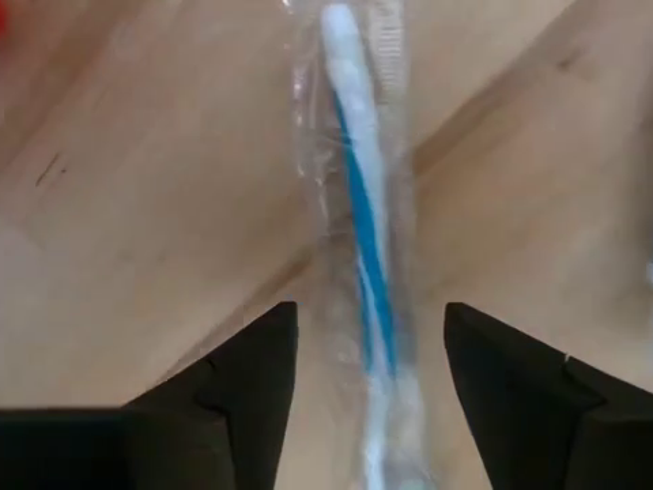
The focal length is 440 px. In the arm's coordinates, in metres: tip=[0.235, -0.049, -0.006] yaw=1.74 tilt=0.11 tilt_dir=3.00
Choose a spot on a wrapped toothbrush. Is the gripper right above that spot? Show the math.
Wrapped toothbrush: at (358, 233)
Where the gripper would land: (371, 315)
Offset right in the picture ≈ -0.003 m
Offset up in the picture ≈ 0.022 m
Picture right, in the arm's axes = (cos(yaw), sin(yaw)) = (cos(1.74), sin(1.74)) = (-0.168, 0.986)
Picture up, in the arm's axes = (-sin(yaw), cos(yaw)) = (-0.986, -0.168)
Move = offset right × picture right + offset up × picture up = -0.003 × (-0.168, 0.986) + 0.022 × (-0.986, -0.168) = (-0.021, -0.007) m
Goal = tip + move = (0.235, -0.049) + (-0.021, -0.007) = (0.214, -0.056) m
Distance to move = √((-0.021)² + (-0.007)²) = 0.022 m
Lined up (within 0.02 m)? 0.022 ≥ 0.02, so no
